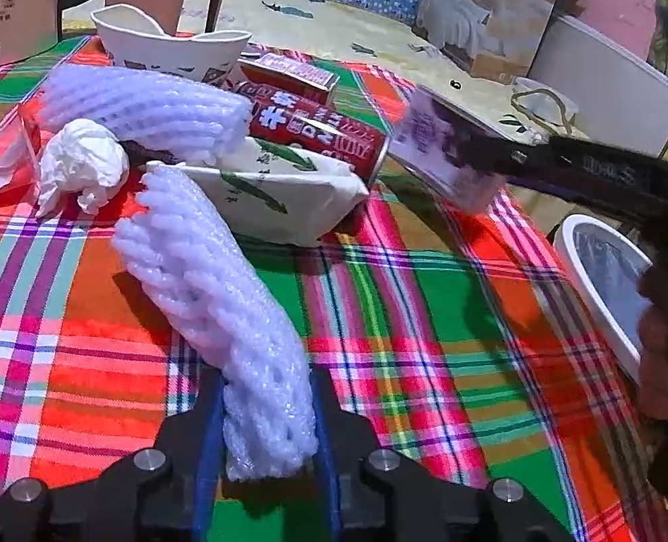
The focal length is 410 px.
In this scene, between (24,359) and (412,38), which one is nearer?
(24,359)

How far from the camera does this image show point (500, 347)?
0.649ft

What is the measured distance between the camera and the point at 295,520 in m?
0.11

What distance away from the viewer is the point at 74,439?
0.10 meters

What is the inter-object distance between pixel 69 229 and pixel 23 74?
0.22 metres

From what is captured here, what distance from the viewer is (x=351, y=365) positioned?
6.26 inches

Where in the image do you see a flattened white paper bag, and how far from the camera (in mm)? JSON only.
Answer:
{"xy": [271, 199], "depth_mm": 168}

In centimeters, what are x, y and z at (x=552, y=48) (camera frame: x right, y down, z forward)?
(83.8, -79.7, 120.7)

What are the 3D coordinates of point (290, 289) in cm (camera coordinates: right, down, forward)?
(-1.9, 0.8, 17.6)

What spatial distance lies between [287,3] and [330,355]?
131.7cm

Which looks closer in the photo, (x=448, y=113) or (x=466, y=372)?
(x=466, y=372)

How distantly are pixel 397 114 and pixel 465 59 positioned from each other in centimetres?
107.5

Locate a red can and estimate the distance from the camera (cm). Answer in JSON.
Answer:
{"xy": [318, 132], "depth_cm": 19.5}

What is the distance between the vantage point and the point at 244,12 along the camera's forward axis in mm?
911

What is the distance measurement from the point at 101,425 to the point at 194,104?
0.13m

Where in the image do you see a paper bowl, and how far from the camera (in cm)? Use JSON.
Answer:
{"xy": [170, 48], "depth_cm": 16.4}

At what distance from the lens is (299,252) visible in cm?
19.4

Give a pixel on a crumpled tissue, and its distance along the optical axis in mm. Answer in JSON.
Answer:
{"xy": [83, 165], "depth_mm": 145}

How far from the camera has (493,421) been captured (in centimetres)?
16.3

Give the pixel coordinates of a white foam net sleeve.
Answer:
(217, 309)

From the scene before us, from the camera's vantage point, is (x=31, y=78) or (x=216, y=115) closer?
(x=216, y=115)

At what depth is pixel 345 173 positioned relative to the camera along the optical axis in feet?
0.60
